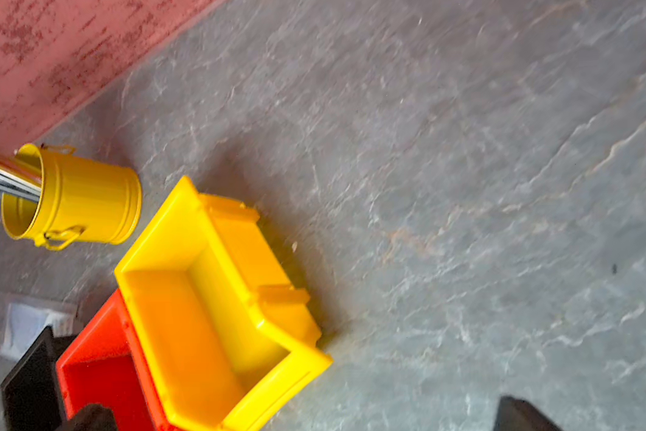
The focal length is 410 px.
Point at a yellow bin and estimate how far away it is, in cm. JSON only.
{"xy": [227, 332], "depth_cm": 39.6}
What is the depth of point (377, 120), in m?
0.345
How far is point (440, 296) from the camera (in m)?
0.297
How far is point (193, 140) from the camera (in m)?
0.468
